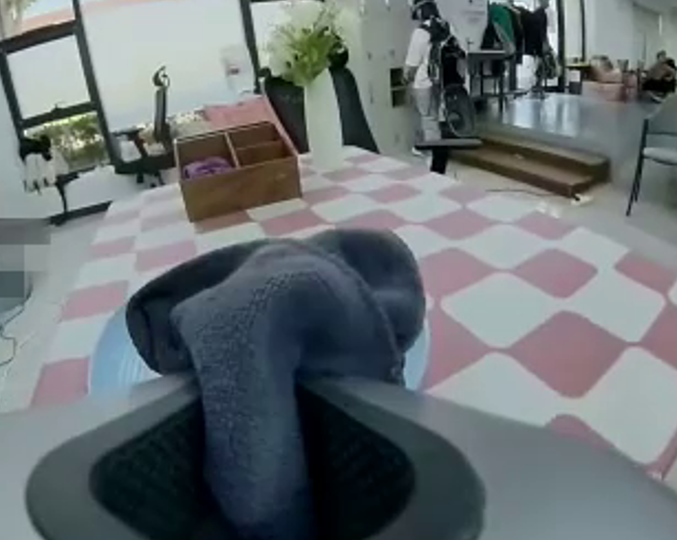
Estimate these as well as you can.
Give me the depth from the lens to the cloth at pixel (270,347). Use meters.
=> 0.09
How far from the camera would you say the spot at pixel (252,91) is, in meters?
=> 2.70
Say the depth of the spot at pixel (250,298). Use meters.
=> 0.09
